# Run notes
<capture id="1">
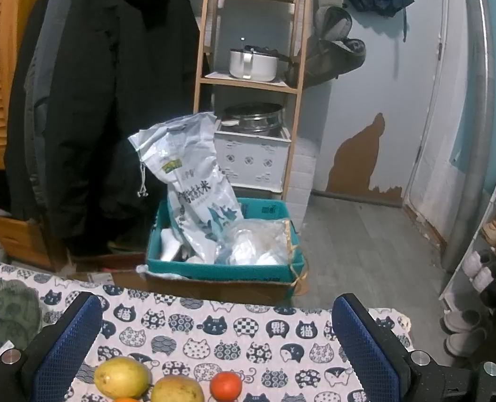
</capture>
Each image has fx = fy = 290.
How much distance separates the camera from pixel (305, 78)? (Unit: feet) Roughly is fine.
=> 3 ft
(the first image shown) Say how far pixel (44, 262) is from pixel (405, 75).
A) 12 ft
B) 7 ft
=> B
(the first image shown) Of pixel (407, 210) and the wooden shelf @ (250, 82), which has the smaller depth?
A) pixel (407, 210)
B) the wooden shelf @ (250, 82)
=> B
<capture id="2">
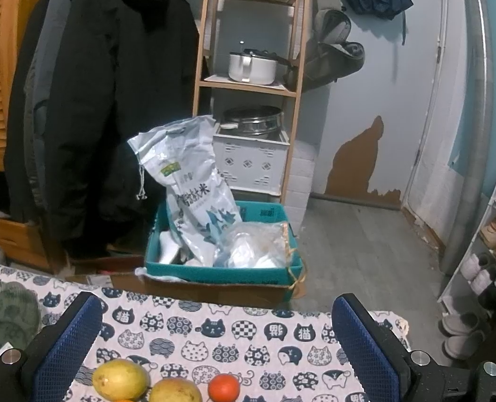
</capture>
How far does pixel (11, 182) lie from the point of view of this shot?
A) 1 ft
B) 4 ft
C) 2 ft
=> C
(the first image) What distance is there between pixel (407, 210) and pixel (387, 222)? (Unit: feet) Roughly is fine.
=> 1 ft
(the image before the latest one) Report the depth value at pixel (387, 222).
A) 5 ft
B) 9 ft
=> A
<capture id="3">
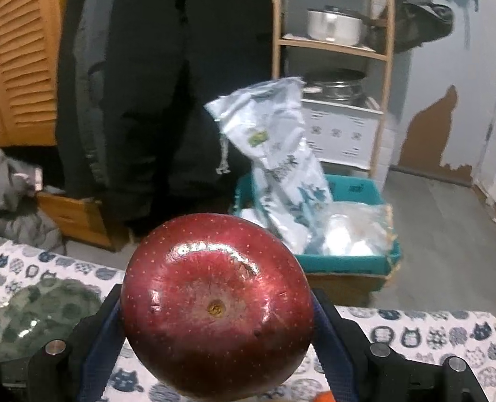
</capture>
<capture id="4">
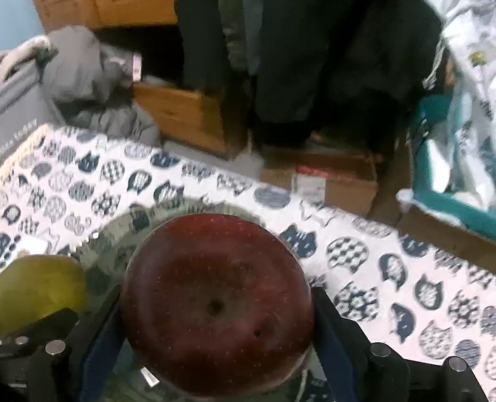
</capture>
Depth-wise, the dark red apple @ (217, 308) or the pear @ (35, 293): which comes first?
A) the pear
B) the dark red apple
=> B
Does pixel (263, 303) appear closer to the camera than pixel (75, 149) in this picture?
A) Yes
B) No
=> A
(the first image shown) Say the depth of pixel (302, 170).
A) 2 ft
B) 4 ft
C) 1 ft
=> B
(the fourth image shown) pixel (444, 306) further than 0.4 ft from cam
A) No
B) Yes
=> B
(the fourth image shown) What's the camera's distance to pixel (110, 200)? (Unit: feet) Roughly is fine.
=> 1 ft
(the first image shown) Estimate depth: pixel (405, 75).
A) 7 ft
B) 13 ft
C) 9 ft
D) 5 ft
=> D
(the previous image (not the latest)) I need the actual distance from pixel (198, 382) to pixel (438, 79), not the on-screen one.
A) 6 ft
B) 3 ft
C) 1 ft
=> A
